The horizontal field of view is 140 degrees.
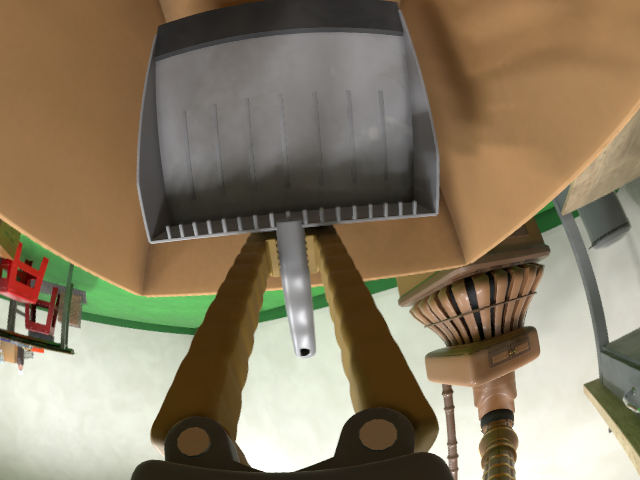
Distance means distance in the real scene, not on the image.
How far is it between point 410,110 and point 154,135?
0.782ft

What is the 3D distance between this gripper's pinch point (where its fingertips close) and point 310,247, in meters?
0.038

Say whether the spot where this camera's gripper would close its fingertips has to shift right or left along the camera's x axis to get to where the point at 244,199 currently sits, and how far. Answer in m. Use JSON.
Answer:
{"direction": "left", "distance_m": 0.045}

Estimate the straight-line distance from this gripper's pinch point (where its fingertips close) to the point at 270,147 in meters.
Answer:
0.086

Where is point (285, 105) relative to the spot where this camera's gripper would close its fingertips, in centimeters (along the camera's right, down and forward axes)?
(-0.6, -11.8, -2.8)

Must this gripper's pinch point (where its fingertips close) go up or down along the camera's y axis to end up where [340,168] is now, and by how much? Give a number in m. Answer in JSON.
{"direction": "up", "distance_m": 0.065}

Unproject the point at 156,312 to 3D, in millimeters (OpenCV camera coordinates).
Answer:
(-1871, 830, 2507)

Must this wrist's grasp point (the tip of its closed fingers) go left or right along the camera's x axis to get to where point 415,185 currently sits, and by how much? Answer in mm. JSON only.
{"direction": "right", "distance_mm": 115}

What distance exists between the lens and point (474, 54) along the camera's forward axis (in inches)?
7.76

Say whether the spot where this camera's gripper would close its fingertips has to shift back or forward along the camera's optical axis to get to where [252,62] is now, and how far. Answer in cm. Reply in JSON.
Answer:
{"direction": "back", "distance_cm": 4.4}

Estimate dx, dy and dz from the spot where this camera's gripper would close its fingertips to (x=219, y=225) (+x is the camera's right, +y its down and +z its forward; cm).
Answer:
(-6.2, -1.4, -2.0)

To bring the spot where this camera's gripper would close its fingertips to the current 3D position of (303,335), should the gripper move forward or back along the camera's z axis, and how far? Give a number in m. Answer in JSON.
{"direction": "back", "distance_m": 0.020}

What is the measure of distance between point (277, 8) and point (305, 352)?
1.062 feet

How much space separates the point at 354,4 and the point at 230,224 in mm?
241

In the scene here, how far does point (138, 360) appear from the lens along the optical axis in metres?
2.925

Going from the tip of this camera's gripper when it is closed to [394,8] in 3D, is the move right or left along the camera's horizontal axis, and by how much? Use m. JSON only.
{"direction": "right", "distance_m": 0.097}

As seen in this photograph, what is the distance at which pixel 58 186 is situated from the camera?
0.142 meters

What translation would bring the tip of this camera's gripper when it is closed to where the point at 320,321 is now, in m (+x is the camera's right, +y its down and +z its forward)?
(0.028, 0.692, 1.918)

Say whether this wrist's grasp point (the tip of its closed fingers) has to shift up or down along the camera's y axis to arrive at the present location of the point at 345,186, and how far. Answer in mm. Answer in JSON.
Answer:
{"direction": "up", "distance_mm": 50}

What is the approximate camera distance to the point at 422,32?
0.281 metres
